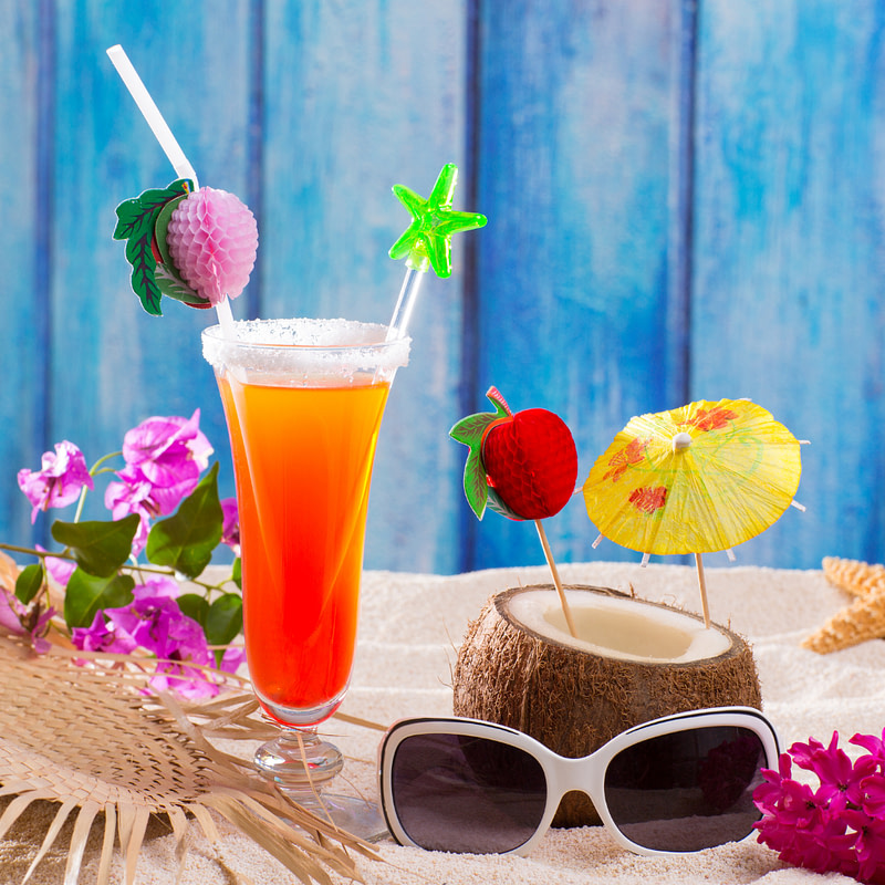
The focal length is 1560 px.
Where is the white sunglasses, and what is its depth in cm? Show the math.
Pixel: (617, 777)
Endpoints: (382, 790), (777, 763)
Apparent size = √((777 − 382)² + (790 − 763)²) = 396 px
Physical size ≈ 14.5 cm
Depth = focal length × physical size ÷ apparent size = 1560 × 14.5 ÷ 396 = 57.1 cm
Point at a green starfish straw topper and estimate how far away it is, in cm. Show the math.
Pixel: (427, 240)
Endpoints: (392, 340), (451, 163)
Apparent size = √((451 − 392)² + (340 − 163)²) = 187 px
Physical size ≈ 7.2 cm
Depth = focal length × physical size ÷ apparent size = 1560 × 7.2 ÷ 187 = 60.1 cm
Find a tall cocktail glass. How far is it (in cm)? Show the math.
Pixel: (304, 522)
Endpoints: (304, 323), (309, 805)
Apparent size = √((309 − 304)² + (805 − 323)²) = 482 px
Physical size ≈ 18.7 cm
Depth = focal length × physical size ÷ apparent size = 1560 × 18.7 ÷ 482 = 60.5 cm
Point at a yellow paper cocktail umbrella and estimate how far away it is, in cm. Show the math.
Pixel: (695, 479)
Endpoints: (589, 508), (797, 450)
Apparent size = √((797 − 589)² + (508 − 450)²) = 216 px
Physical size ≈ 8.3 cm
Depth = focal length × physical size ÷ apparent size = 1560 × 8.3 ÷ 216 = 59.9 cm
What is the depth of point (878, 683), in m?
0.775
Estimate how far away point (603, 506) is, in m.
0.605
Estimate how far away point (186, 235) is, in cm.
56.8
